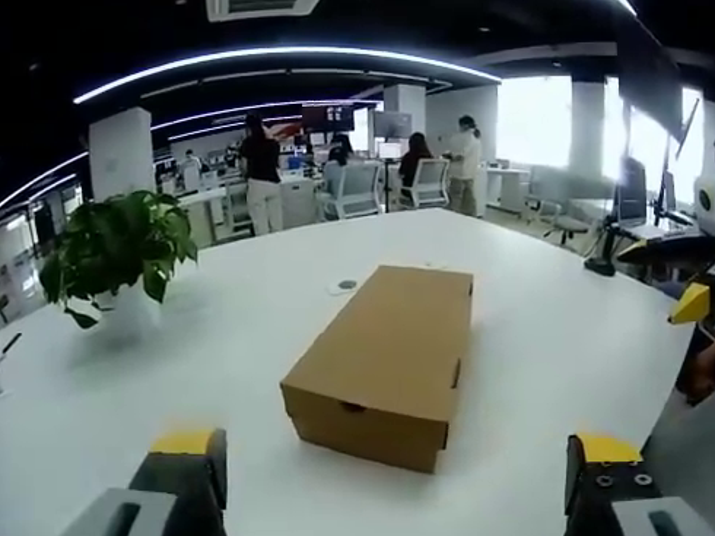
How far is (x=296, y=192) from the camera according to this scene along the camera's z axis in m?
3.010

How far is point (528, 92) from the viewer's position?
398.2cm

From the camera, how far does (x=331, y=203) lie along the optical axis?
2838 millimetres

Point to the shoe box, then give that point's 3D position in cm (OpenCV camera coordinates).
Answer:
(378,364), at (1.9, 9.2, 28.4)

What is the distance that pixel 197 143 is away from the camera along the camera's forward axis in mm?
5653

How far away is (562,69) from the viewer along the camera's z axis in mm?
3262

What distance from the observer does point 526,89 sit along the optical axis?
4.009m

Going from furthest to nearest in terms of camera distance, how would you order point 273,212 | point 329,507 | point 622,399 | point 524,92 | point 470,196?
point 524,92, point 470,196, point 273,212, point 622,399, point 329,507

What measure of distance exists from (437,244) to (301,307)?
0.477 metres

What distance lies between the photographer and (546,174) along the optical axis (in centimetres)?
381.0

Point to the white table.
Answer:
[92, 409]

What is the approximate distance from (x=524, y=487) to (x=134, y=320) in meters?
0.681

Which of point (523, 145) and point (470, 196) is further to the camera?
point (523, 145)

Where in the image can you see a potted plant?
(114, 256)

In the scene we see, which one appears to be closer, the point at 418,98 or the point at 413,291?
the point at 413,291

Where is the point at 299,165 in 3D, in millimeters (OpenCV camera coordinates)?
(-1052, -1811, 5212)

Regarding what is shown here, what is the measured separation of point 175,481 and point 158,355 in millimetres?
519

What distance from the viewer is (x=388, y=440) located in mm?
245

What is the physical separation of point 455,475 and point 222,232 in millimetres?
3505

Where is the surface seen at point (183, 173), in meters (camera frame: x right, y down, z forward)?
(-3.082, -1.689, 4.593)
